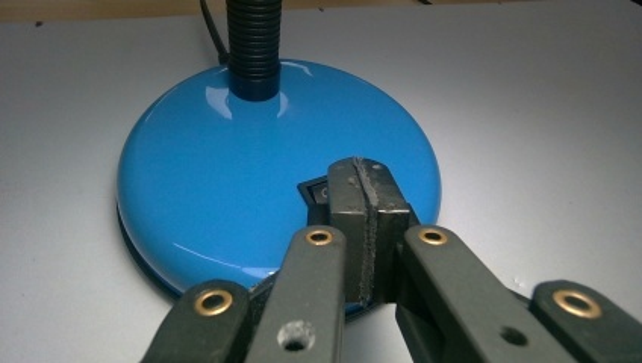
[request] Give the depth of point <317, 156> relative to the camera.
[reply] 13.5 cm
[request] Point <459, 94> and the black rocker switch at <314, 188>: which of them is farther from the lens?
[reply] point <459, 94>
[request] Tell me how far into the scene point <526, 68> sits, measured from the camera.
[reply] 25.8 cm
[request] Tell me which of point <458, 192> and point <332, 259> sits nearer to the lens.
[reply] point <332, 259>
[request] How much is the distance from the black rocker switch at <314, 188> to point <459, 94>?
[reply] 15.3 cm
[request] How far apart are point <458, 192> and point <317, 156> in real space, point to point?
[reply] 8.0 cm
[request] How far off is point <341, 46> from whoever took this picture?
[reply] 24.4 cm
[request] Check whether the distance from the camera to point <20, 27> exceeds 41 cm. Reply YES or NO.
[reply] NO
